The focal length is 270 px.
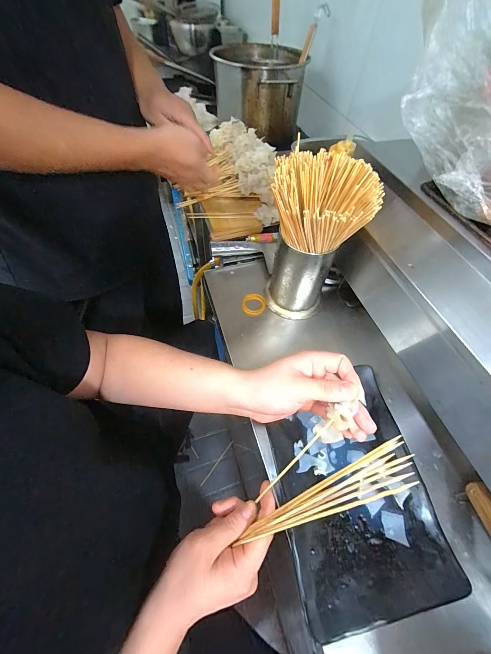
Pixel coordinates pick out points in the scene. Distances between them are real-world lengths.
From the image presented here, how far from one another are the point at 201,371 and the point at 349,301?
34.5 centimetres

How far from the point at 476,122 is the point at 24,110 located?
488 mm

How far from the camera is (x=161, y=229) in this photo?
0.671 meters

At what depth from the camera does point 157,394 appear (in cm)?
36.6

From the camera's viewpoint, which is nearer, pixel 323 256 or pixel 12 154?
pixel 12 154

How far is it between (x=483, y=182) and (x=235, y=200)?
491mm

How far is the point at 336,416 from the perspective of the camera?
11.38 inches

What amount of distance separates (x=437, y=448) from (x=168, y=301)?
2.325 feet

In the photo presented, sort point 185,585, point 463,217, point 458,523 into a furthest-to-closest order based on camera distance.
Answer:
point 458,523, point 463,217, point 185,585

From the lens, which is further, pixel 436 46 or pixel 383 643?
pixel 383 643

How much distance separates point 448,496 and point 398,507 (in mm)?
94

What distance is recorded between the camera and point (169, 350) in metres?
0.381

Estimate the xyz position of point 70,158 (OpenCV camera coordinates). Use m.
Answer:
(-0.204, -0.200, 0.311)

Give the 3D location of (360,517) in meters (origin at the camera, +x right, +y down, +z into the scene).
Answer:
(0.145, 0.234, 0.359)

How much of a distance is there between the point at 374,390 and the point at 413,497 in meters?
0.137

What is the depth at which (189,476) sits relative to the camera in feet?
3.452

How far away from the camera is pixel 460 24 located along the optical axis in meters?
0.272

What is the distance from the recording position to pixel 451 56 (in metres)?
0.293

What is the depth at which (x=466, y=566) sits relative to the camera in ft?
1.171

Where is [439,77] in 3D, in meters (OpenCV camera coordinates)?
(0.243, -0.313, 0.307)

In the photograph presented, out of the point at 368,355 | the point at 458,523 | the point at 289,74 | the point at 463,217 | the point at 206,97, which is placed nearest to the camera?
the point at 463,217

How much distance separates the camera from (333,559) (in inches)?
13.31

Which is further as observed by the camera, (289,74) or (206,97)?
(206,97)
